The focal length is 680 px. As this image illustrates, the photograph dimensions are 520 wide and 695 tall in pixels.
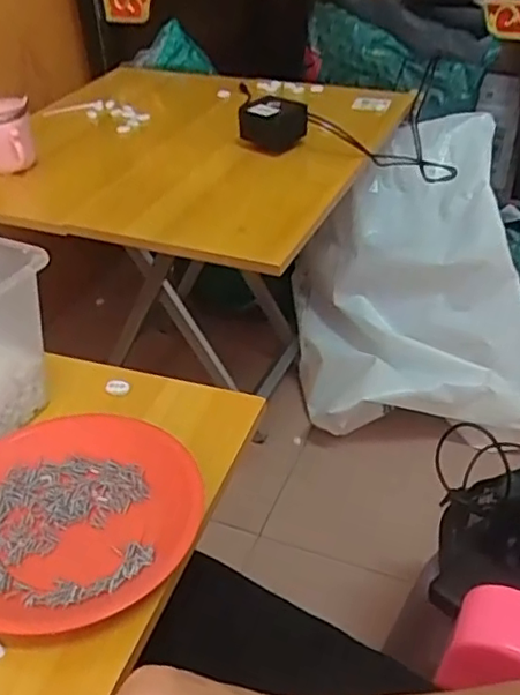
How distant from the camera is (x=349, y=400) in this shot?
1.10 metres

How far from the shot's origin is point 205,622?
473 mm

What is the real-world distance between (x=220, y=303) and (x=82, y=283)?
0.905 feet

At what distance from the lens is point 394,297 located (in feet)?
3.83

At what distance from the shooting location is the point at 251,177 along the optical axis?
102.6cm

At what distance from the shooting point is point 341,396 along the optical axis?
110.6 cm

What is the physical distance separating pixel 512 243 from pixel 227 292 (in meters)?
0.49

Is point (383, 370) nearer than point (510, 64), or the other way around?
point (383, 370)

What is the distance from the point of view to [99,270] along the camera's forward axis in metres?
1.10

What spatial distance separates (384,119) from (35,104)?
2.180 ft

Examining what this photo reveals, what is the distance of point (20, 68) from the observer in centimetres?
129.5

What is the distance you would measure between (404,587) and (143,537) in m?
0.59

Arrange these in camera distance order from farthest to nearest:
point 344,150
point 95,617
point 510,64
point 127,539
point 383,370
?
point 510,64 > point 383,370 > point 344,150 > point 127,539 > point 95,617

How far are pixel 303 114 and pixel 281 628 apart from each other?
0.72 metres

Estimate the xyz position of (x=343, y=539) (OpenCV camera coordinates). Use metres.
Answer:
(0.131, 0.304, 1.058)

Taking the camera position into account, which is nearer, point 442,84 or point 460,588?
point 460,588

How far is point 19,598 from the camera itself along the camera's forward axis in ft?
1.46

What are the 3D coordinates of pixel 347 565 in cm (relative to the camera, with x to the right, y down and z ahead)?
(13.2, 32.8, 100.7)

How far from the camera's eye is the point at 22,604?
439 mm

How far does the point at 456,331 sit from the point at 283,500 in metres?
0.40

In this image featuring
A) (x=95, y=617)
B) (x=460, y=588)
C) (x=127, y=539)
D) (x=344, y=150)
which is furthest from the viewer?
(x=344, y=150)

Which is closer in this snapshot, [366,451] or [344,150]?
[344,150]

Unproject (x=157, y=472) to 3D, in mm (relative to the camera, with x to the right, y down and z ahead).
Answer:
(-81, 99, 528)
